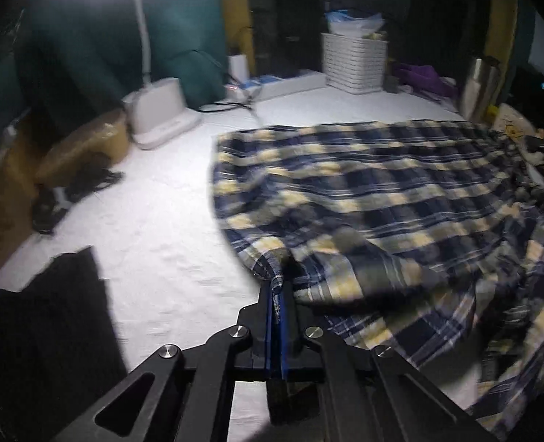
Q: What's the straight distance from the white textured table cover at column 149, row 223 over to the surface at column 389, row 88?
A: Around 48.8 centimeters, point to point.
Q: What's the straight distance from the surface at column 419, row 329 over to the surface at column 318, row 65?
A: Around 48.6 centimeters, point to point.
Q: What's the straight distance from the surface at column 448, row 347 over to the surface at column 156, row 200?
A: Around 26.5 centimeters, point to point.
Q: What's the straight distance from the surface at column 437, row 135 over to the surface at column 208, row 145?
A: Around 31.0 centimeters, point to point.
